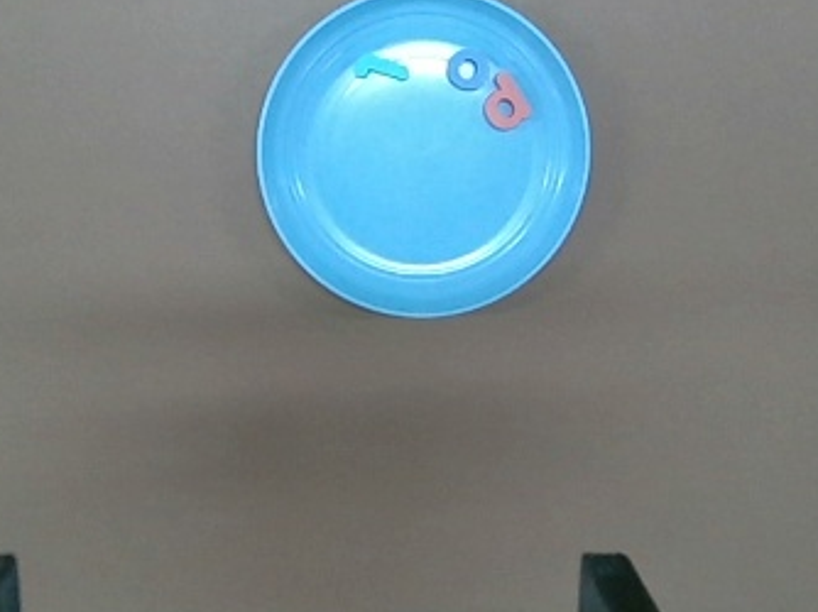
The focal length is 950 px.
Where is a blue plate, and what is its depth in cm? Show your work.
Location: (405, 209)
Edges: (255, 151), (591, 151)
Apparent size = 591 - 255 = 336 px
Physical size ≈ 19.9 cm
Distance = focal length × physical size / apparent size = 950 × 19.9 / 336 = 56.3 cm
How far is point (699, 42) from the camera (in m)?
0.580
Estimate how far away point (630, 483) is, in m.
0.614
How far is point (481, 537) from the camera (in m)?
0.617
